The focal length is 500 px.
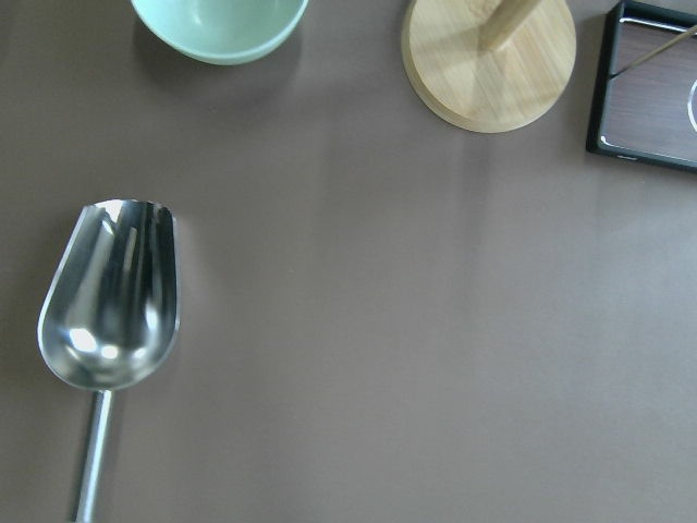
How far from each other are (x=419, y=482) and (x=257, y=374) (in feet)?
0.518

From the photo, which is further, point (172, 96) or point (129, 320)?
point (172, 96)

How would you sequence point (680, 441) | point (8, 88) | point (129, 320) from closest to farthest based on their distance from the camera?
point (129, 320)
point (8, 88)
point (680, 441)

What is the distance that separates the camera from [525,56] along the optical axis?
409mm

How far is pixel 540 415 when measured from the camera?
417mm

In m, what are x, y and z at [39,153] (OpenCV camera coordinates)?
(-0.243, -0.084, 0.394)

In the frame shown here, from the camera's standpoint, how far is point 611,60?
0.418 metres

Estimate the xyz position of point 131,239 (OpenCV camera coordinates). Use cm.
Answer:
(-16.1, -1.5, 37.1)

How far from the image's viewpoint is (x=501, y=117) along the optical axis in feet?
1.338

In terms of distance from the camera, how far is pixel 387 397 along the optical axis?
0.408 metres

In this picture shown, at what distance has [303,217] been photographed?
40.7cm

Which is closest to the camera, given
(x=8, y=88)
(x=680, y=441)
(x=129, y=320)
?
(x=129, y=320)

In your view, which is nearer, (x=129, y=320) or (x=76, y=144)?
(x=129, y=320)

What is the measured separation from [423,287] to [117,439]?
0.885 ft

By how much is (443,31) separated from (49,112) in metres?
0.319

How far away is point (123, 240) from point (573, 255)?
35.7 centimetres

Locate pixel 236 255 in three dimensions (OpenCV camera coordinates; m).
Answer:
(-0.090, -0.003, 0.403)

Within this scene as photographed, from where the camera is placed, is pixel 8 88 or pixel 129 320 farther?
pixel 8 88

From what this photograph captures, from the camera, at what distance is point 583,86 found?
426mm

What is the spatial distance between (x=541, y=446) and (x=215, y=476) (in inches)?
10.48

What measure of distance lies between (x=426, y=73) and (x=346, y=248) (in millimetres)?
154

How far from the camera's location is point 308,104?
410 millimetres

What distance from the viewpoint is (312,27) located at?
41.1cm
